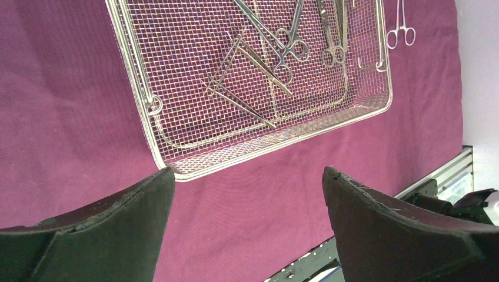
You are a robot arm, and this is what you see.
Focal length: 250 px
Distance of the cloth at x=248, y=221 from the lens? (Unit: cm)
34.5 centimetres

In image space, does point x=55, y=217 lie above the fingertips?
no

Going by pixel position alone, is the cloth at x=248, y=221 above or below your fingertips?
below

